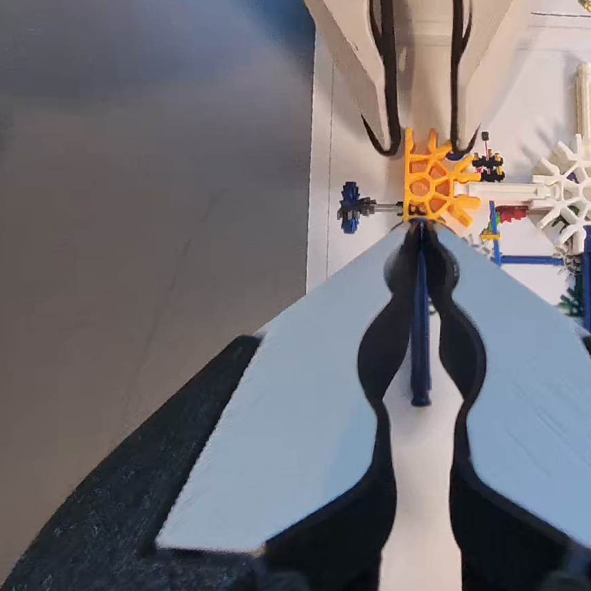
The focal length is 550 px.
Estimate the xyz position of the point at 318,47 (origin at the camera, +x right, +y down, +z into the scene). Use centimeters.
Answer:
(1.0, -7.9, 17.8)

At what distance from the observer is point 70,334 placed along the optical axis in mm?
181

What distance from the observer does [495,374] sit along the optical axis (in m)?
0.082

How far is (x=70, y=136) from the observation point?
0.619 ft

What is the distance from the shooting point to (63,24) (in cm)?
19.3

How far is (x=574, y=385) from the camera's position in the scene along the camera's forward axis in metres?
0.077

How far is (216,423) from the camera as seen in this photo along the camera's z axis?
8.4 centimetres

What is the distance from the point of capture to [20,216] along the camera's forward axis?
0.188 m

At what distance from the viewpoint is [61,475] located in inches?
6.97

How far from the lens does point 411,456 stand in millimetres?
159
